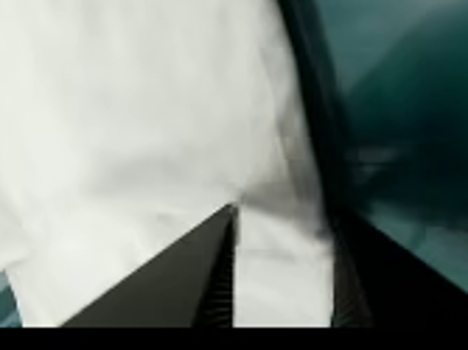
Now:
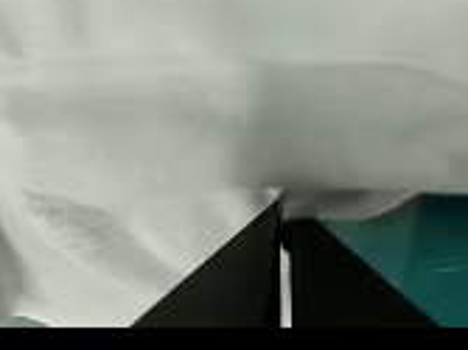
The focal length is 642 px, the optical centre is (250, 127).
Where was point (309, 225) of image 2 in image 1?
on the gripper
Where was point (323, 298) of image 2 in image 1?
on the gripper
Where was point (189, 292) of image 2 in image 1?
on the gripper
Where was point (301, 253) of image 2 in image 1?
on the gripper
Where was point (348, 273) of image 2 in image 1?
on the gripper
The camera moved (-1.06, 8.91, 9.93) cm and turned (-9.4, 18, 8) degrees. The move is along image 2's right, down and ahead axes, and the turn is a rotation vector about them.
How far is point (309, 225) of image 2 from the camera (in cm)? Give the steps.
In image 1: it moves with the camera, so can't triangulate
Depth by eye: about 15.3 cm
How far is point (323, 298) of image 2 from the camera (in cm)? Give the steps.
In image 1: it moves with the camera, so can't triangulate
Depth by eye: about 12.0 cm
